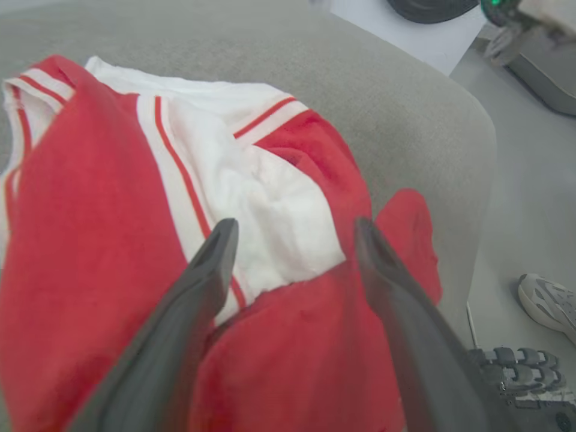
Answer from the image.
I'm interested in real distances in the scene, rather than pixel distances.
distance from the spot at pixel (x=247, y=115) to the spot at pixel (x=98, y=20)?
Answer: 7.1 in
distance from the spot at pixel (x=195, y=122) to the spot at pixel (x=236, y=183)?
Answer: 2.0 in
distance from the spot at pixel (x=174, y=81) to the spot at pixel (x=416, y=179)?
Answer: 7.9 in
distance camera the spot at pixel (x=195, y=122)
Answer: 6.4 in
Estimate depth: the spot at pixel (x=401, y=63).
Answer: 14.3 in
